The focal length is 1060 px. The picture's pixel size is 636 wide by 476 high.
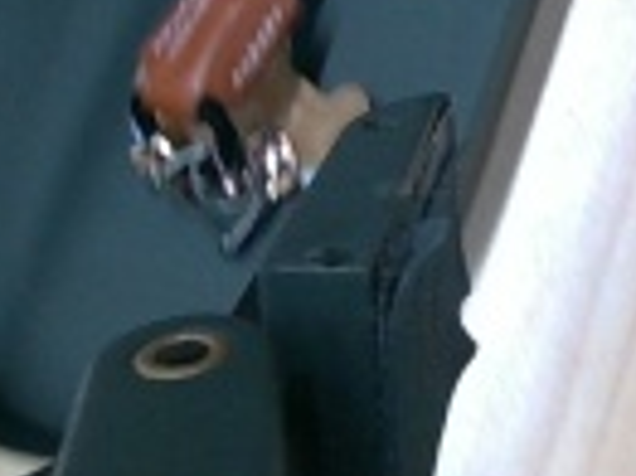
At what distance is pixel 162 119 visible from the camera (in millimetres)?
261

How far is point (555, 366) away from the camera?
0.795 ft

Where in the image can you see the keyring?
[220, 60]

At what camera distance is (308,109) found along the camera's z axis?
0.861 ft

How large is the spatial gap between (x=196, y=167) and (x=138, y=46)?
1.60 inches

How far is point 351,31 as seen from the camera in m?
0.267

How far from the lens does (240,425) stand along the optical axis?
72 mm

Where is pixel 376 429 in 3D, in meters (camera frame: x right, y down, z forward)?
(0.005, 0.015, 0.082)

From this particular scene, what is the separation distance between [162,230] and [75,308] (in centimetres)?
2.8

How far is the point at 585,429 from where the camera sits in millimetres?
238

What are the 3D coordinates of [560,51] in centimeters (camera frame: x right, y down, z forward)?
(5.8, -4.6, 25.1)

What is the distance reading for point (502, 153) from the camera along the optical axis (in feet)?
0.827

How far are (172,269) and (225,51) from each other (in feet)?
0.183

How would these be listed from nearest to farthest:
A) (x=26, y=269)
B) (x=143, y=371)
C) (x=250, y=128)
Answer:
(x=143, y=371), (x=250, y=128), (x=26, y=269)

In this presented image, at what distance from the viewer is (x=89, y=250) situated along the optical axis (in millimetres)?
280

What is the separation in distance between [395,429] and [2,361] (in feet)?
0.704

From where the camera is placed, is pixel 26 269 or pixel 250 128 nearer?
pixel 250 128
